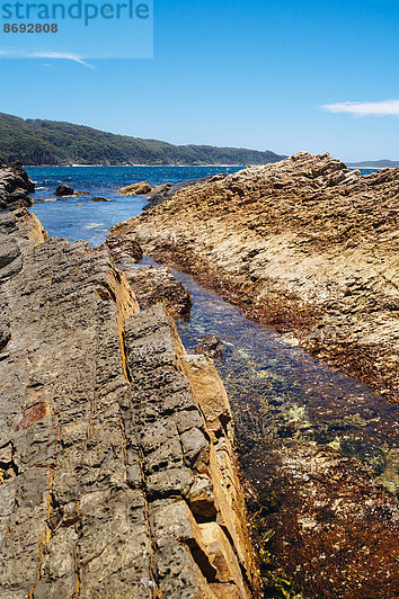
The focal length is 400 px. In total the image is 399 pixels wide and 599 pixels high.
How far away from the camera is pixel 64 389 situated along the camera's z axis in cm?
687

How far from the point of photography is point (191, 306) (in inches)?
678

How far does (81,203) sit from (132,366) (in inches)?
2123

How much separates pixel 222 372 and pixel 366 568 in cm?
647

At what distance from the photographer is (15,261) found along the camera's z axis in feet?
42.7

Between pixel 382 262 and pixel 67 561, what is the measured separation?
46.0ft

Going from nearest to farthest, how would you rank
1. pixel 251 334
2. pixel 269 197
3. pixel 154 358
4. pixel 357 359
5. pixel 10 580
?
pixel 10 580, pixel 154 358, pixel 357 359, pixel 251 334, pixel 269 197

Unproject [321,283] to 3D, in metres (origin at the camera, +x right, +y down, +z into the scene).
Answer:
(4.84, -0.64, 15.78)

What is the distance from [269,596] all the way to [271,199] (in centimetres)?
2271

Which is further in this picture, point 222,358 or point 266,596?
point 222,358

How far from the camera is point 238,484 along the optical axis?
291 inches

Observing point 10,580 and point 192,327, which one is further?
point 192,327

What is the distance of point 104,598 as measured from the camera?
3810 millimetres

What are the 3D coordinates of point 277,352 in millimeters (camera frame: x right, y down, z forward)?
(2540, 1737, 12862)

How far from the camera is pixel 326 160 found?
89.8 feet

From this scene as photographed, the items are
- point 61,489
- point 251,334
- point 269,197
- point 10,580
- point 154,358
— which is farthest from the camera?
point 269,197

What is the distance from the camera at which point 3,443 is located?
20.2 feet

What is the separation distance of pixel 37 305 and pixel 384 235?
13.3 m

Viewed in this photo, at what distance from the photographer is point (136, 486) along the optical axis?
4.91 meters

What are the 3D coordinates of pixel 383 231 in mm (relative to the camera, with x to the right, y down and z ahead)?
(7602, -2804, 16451)

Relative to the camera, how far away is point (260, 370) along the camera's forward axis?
11.8 metres

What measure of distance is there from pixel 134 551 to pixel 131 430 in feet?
5.79

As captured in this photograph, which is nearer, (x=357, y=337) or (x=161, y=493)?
(x=161, y=493)
